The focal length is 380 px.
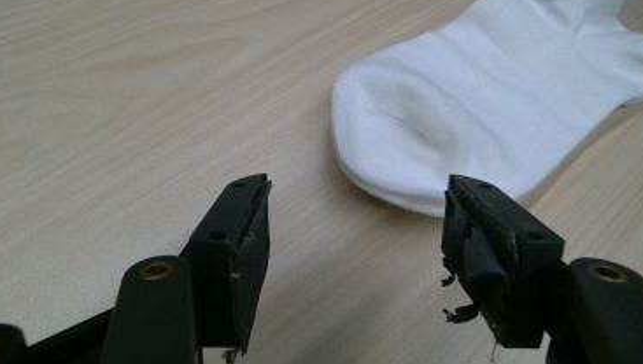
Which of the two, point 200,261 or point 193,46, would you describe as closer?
point 200,261

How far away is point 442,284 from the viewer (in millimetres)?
126

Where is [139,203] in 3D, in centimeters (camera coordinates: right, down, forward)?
(-6.3, 0.8, 13.1)

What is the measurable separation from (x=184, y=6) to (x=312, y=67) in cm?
7.2

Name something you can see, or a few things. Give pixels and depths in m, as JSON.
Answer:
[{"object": "sock", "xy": [489, 88], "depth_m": 0.164}]

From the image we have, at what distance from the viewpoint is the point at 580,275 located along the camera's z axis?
0.212ft

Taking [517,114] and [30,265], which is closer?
[30,265]

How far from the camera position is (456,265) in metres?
0.090

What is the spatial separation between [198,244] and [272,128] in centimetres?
8.8

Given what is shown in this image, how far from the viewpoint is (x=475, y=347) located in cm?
11.7

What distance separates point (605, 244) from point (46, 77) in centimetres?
22.8

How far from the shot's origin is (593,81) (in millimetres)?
175

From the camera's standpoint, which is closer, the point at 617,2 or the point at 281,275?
the point at 281,275

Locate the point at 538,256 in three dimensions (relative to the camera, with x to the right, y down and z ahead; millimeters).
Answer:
(40, 14, 68)

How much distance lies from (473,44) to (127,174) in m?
0.160

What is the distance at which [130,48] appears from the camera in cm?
16.8

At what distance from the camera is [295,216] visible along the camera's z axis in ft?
0.442

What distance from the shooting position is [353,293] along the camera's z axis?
12.3 centimetres
